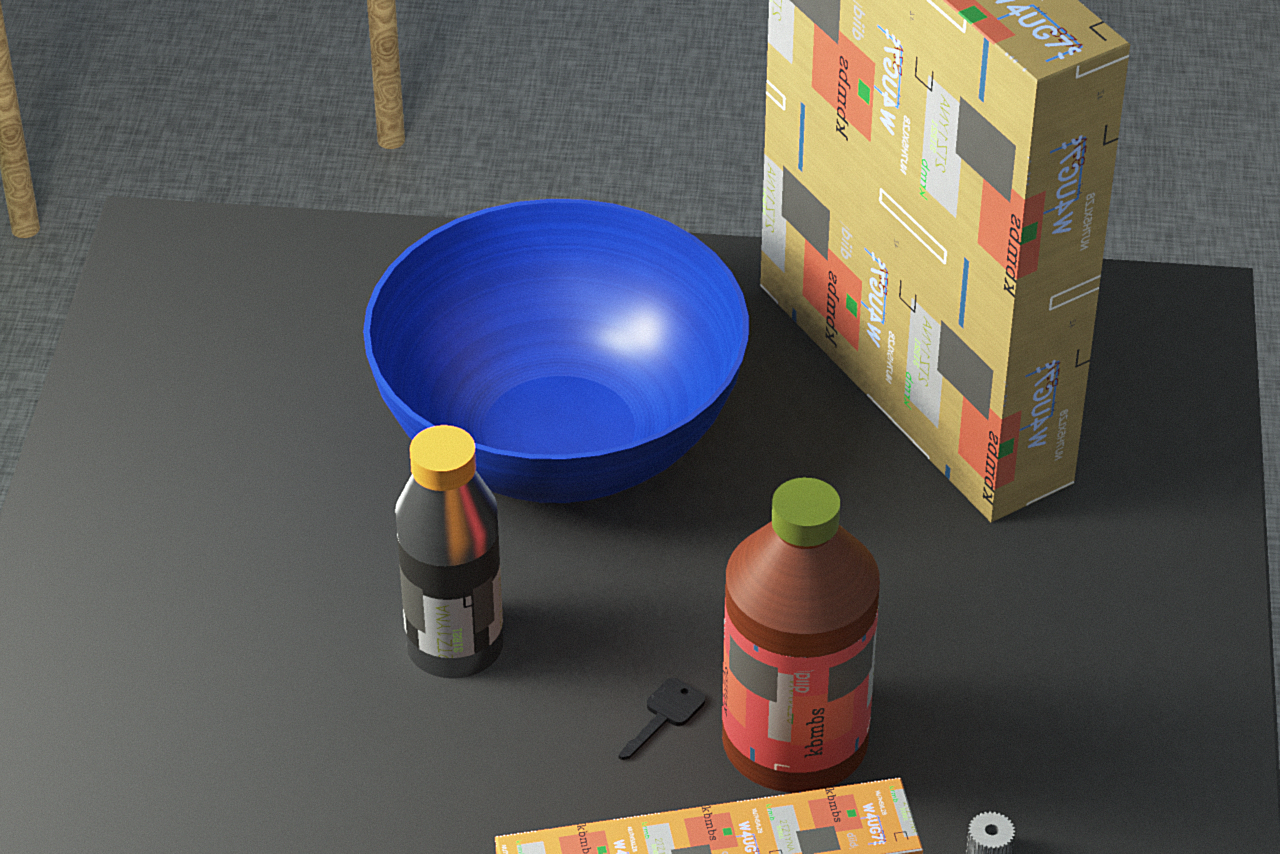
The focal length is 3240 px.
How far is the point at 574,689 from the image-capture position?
5.154ft

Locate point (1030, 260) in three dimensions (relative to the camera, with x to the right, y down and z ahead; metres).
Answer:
(0.184, -0.079, 1.531)

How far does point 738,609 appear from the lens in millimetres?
1459

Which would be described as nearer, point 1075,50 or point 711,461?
point 1075,50

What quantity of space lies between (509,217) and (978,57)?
12.70 inches

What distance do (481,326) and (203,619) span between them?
0.757ft

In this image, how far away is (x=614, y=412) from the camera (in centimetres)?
170.3

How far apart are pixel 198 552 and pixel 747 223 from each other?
1632mm

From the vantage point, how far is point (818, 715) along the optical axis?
1487mm

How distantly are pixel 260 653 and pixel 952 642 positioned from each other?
339mm

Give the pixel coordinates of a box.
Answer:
[948, 218]

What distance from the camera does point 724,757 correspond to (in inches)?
60.64

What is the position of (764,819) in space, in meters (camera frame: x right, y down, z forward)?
(0.054, 0.170, 1.403)

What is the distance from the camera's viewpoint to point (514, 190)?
127.99 inches

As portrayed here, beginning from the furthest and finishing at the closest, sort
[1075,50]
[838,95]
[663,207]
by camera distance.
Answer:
[663,207]
[838,95]
[1075,50]

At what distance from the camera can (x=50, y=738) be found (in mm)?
1550

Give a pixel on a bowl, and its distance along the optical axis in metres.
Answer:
(559,343), 1.731 metres

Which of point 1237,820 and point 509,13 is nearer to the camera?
point 1237,820

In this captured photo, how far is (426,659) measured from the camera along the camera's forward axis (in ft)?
5.157
